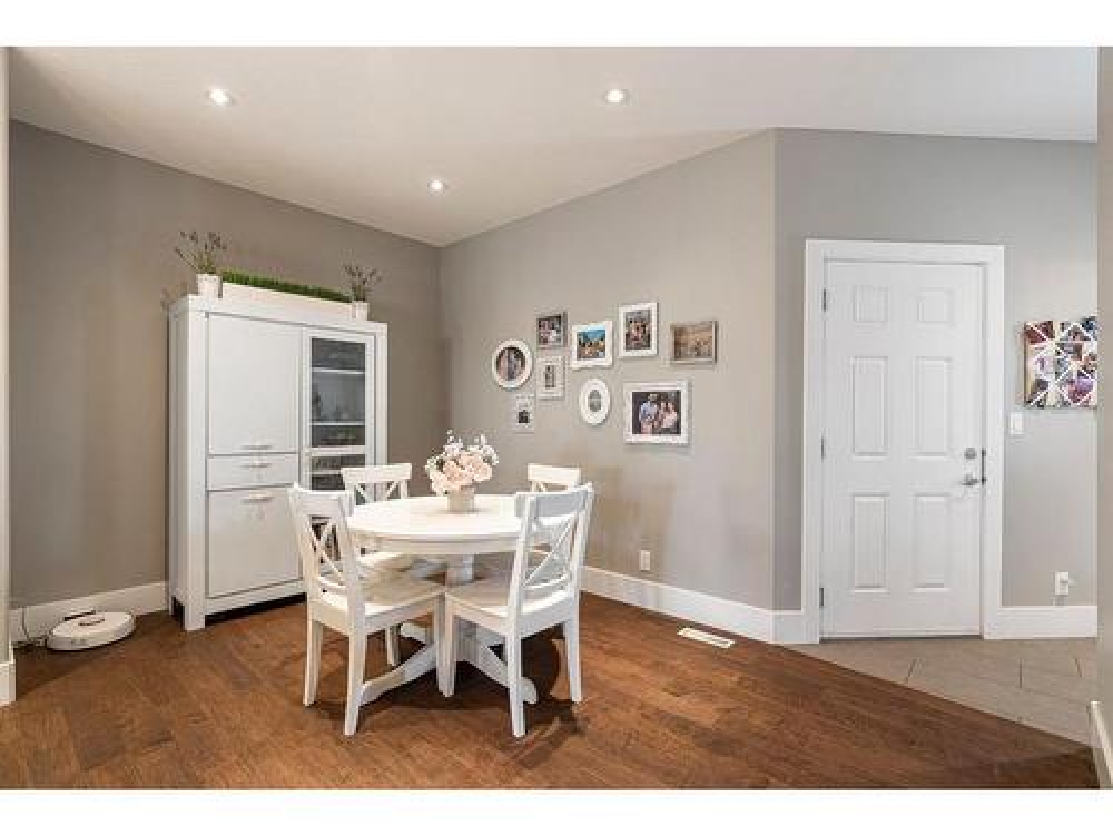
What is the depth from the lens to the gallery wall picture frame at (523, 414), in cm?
393.0
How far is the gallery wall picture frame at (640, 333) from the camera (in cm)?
324.6
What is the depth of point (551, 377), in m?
3.75
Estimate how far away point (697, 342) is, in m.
2.98
